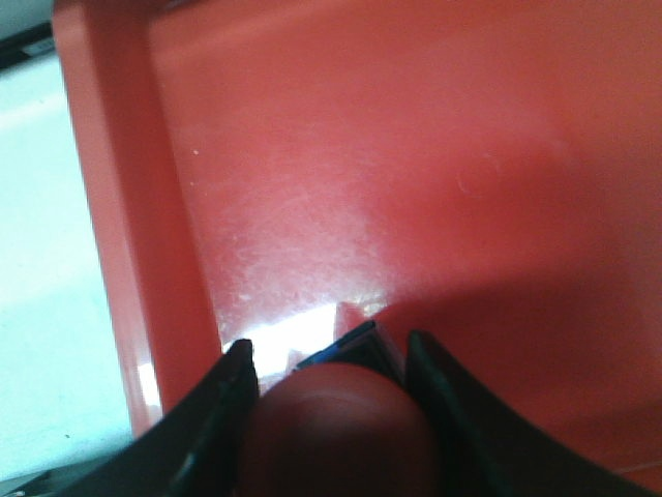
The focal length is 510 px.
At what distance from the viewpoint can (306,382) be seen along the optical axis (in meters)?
0.093

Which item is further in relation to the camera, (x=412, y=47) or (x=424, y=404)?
(x=412, y=47)

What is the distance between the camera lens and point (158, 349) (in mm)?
176

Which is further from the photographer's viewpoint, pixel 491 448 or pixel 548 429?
pixel 548 429

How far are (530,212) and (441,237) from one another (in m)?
0.033

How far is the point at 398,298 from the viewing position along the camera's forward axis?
19.0 centimetres

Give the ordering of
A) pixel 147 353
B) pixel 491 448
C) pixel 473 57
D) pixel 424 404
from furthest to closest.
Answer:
1. pixel 473 57
2. pixel 147 353
3. pixel 424 404
4. pixel 491 448

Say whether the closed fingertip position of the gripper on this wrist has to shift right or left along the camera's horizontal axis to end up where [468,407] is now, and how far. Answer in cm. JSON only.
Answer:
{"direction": "right", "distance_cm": 1.9}

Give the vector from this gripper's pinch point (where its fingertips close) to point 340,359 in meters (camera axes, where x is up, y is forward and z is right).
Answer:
(-0.008, 0.048, 0.001)

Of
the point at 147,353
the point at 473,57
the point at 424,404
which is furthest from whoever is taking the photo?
the point at 473,57

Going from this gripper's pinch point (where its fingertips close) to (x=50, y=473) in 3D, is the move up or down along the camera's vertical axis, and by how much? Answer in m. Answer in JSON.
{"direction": "down", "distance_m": 0.063}

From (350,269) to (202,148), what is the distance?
7.8cm

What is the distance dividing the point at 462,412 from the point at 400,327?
11.0cm

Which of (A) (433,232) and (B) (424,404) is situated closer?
(B) (424,404)

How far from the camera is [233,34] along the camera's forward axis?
0.211m

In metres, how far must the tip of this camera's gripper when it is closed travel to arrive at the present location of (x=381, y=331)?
0.065

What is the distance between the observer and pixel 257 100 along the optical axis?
0.680 ft

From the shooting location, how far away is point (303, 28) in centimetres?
20.7

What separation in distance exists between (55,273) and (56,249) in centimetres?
1.1

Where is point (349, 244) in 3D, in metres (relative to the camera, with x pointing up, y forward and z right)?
(-0.003, 0.195, 0.008)

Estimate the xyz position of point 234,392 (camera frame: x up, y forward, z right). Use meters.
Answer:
(-0.027, 0.089, -0.016)

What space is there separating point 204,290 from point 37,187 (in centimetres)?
9.0

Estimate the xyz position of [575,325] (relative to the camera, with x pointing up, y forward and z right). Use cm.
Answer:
(-3.1, 17.9, 8.7)

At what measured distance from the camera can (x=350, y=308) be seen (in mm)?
193

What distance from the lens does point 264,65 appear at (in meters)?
0.208

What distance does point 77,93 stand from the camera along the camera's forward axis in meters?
0.189

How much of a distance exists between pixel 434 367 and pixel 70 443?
7.03 inches
